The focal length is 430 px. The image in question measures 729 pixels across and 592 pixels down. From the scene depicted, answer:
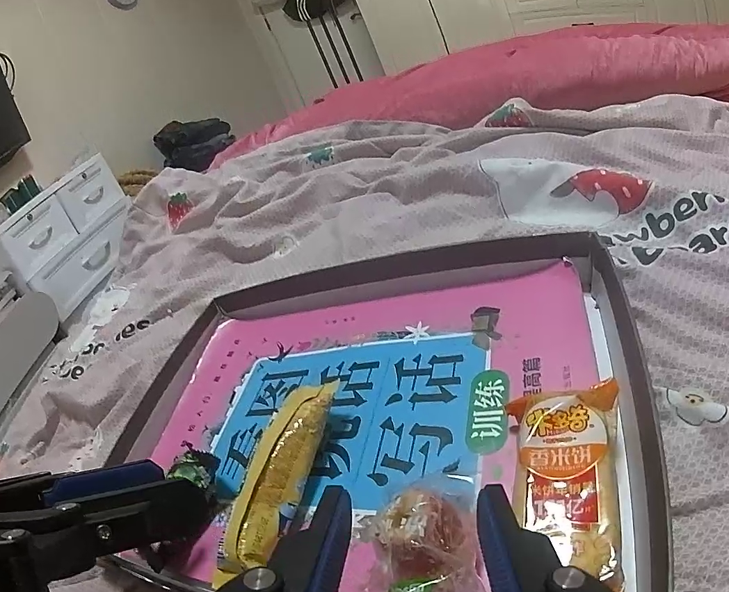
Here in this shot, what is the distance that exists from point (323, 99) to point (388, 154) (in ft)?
3.200

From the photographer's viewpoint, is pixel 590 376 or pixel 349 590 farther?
pixel 590 376

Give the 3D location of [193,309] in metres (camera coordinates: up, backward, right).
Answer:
(-0.007, -0.413, -0.174)

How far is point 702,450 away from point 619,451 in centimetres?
3.9

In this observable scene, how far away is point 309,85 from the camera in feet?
10.224

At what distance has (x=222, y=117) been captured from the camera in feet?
8.326

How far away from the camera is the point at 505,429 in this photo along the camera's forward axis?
179 mm

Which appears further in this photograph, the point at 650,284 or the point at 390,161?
the point at 390,161

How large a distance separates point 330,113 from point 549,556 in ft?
2.542

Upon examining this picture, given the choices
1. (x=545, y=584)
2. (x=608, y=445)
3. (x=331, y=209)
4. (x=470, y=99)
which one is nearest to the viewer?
(x=545, y=584)

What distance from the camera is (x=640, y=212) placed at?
258 mm

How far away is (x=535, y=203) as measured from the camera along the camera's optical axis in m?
0.328

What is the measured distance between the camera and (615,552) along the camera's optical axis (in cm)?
9.5

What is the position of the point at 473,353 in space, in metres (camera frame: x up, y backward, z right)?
(-0.031, -0.227, 0.059)

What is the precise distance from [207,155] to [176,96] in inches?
25.08

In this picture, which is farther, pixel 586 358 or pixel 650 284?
pixel 650 284

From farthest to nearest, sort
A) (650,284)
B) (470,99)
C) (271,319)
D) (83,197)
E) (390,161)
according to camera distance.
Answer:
(83,197), (470,99), (390,161), (271,319), (650,284)

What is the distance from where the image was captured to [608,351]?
18.6cm

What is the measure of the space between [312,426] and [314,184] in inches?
14.54

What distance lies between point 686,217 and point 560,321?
130 millimetres

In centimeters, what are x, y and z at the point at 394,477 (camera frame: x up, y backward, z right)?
(-8.2, -18.0, 1.2)

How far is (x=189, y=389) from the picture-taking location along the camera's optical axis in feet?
1.002

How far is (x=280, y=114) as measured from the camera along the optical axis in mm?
3160
